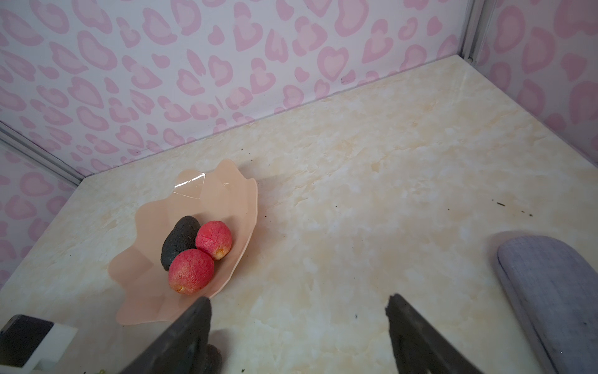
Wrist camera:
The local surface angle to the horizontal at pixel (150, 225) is 49°.
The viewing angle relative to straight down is 42°.
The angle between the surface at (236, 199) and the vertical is 53°.
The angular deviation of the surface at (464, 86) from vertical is 90°.
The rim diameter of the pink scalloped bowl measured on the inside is 9.1 in.
